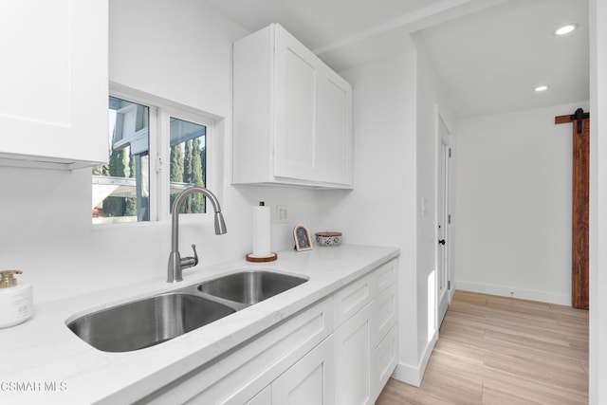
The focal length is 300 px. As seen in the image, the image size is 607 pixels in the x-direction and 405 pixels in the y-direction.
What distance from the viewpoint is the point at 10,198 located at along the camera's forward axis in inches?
37.6

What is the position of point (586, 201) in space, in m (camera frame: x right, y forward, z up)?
(3.12, 3.35, 0.01)

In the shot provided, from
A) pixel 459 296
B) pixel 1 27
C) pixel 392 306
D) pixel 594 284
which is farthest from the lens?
pixel 459 296

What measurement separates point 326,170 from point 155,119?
1.03 metres

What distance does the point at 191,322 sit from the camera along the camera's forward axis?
1175 mm

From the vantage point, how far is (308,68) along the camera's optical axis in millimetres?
1789

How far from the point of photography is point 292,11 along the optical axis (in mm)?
1681

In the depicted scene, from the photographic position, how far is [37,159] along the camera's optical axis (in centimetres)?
87

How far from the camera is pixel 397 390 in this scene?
2.00 m

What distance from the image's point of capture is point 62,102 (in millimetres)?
796

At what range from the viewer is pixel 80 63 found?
2.72ft

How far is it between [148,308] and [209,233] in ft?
1.68

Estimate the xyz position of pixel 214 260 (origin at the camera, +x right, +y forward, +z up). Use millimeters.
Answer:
(-469, 1607, -306)

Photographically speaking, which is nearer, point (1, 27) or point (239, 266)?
point (1, 27)

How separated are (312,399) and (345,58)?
2.06 metres

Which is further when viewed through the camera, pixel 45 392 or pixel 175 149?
pixel 175 149

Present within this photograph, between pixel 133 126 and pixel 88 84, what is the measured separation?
57 centimetres

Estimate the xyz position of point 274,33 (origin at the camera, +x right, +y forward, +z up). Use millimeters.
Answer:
(-146, 1534, 853)

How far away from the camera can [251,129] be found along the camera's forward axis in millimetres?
1619

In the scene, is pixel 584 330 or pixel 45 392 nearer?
pixel 45 392

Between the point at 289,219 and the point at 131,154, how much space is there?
1.11 meters

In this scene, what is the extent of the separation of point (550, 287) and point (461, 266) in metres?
0.96

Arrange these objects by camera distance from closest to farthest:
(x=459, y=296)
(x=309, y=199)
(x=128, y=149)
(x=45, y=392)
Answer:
1. (x=45, y=392)
2. (x=128, y=149)
3. (x=309, y=199)
4. (x=459, y=296)
